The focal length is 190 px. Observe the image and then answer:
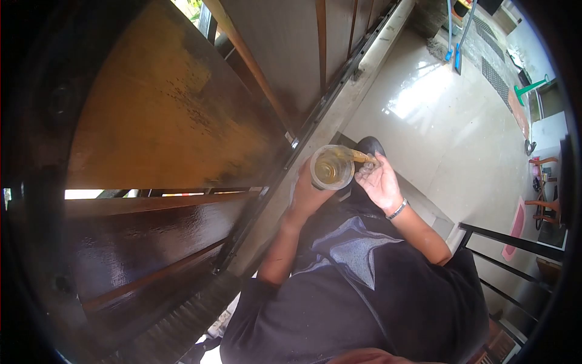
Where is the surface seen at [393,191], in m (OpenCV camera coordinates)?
(0.224, 0.021, 0.353)

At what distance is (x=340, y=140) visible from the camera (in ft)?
3.338

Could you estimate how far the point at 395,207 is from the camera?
0.358m

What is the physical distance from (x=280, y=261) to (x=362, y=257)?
0.205 metres

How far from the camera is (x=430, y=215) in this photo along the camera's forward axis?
3.640 ft

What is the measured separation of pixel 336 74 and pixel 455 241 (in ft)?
3.997

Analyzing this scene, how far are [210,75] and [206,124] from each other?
55 mm

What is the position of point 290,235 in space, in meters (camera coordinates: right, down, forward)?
(0.004, 0.118, 0.401)

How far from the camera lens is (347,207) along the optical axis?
548mm

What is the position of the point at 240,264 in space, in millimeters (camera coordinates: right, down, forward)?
(-202, 347, 713)

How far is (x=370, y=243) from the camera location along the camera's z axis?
299mm

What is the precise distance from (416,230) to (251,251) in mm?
598

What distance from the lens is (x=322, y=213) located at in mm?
570

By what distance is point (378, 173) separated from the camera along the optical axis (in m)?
0.402

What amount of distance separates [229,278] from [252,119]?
2.172ft

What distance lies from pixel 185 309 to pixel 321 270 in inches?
17.94

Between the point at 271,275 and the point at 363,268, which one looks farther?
the point at 271,275

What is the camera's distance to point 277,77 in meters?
0.476

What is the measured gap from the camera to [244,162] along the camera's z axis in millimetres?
325
